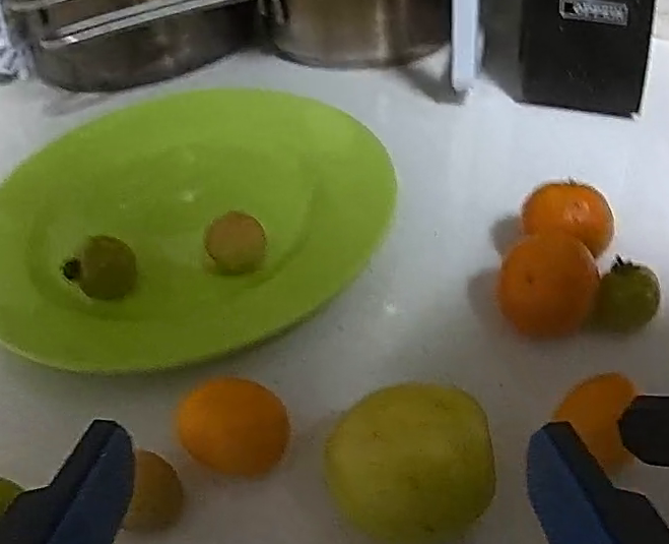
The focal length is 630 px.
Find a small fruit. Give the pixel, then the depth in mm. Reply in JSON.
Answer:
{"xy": [152, 489], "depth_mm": 181}

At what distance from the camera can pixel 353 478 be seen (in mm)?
162

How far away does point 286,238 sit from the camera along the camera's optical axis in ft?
0.946

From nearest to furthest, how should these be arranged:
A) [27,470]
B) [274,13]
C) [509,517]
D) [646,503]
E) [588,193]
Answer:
[646,503], [509,517], [27,470], [588,193], [274,13]

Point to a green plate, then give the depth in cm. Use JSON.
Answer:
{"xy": [337, 174], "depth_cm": 31.3}

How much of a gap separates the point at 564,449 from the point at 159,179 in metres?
0.285

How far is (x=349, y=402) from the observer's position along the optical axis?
0.225 meters

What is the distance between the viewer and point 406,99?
399 millimetres

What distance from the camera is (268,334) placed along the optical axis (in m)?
0.227

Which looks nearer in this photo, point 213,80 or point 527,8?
point 527,8

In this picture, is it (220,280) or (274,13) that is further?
(274,13)

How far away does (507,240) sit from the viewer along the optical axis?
286mm

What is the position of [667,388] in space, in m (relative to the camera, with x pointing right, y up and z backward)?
(0.130, -0.046, -0.216)

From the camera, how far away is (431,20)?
0.425 meters

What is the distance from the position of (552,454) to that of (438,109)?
0.315 meters

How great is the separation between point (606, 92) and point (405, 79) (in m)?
0.139

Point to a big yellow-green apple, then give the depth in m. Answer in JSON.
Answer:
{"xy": [411, 460], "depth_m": 0.158}

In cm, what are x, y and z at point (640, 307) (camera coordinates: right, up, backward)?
(12.0, -1.4, -22.5)

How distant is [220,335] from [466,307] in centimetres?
10.2

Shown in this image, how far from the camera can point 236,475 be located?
0.194m
